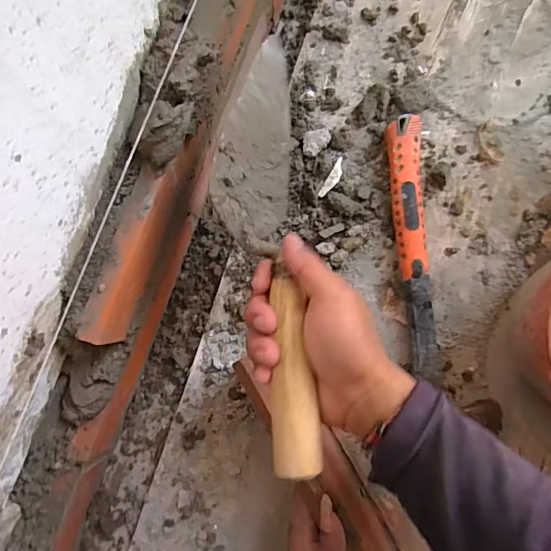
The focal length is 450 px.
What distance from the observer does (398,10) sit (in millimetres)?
490

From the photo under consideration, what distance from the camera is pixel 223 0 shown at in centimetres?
34.8

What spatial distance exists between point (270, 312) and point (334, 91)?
301 millimetres

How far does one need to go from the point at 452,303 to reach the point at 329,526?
0.240 metres

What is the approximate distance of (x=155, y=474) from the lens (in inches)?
17.50

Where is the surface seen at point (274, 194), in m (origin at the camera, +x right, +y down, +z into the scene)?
(-0.001, -0.066, 0.363)

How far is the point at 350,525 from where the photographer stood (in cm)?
37.7

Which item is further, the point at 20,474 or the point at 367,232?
the point at 367,232

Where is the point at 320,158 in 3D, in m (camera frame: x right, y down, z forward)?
(0.048, -0.123, 0.468)

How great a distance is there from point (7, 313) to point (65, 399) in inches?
5.17

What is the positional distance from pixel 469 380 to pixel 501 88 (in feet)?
1.030

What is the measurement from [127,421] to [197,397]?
0.080 metres

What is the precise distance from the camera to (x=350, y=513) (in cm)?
38.2

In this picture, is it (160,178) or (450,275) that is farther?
(450,275)

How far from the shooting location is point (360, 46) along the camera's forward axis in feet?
1.607

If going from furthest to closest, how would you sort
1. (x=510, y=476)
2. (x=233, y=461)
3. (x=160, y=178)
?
(x=233, y=461), (x=160, y=178), (x=510, y=476)

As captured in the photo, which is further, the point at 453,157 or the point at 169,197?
the point at 453,157

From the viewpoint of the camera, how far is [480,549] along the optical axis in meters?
0.236

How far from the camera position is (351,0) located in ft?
1.620

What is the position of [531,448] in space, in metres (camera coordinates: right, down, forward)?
(0.249, 0.168, 0.432)

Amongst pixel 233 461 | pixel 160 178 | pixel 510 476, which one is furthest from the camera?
pixel 233 461

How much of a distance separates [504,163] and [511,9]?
0.175 meters

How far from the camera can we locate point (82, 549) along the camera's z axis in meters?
0.440
